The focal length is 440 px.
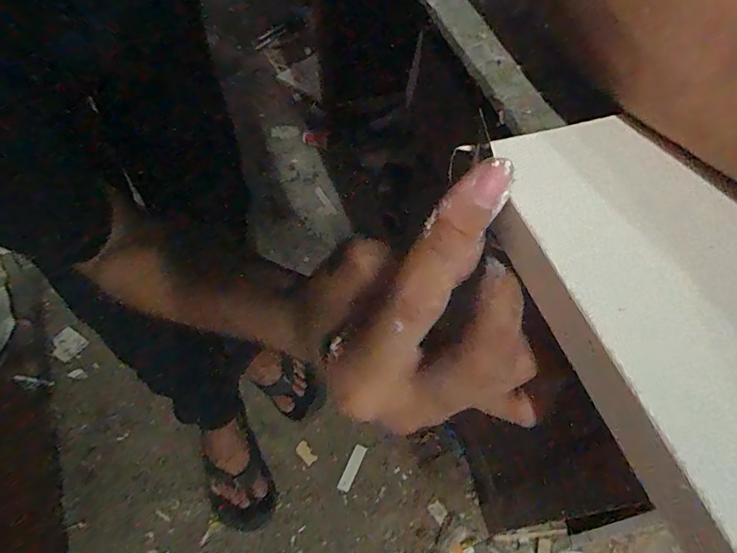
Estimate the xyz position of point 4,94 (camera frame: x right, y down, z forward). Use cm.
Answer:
(-16.6, -8.4, 21.3)

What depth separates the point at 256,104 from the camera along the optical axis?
27.8 cm

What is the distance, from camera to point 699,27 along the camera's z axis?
4.74 inches

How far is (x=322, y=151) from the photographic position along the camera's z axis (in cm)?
29.2

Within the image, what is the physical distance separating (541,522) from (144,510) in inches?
26.80

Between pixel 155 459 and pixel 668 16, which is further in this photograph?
pixel 155 459

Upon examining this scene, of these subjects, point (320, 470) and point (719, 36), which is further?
point (320, 470)

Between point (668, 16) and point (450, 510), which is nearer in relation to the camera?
point (668, 16)

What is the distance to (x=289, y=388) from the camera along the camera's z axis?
880 mm

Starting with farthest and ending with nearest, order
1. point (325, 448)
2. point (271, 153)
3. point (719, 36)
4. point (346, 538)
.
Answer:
point (325, 448)
point (346, 538)
point (271, 153)
point (719, 36)

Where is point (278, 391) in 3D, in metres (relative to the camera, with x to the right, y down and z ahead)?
(-0.174, 0.221, 0.874)

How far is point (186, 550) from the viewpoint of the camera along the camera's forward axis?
29.19 inches

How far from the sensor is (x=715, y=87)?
12.1 centimetres

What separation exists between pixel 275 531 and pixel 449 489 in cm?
31.3

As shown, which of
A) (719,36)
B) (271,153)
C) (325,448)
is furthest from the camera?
(325,448)

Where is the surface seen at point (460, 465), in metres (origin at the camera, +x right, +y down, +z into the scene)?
(0.176, 0.356, 0.833)

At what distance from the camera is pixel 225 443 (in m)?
0.79

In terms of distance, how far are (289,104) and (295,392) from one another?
690 millimetres

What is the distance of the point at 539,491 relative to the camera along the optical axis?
2.656 ft

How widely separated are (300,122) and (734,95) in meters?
0.23

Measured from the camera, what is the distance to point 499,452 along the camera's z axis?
2.778 feet

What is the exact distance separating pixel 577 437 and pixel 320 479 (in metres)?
0.50

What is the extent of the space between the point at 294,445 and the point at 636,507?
2.054ft
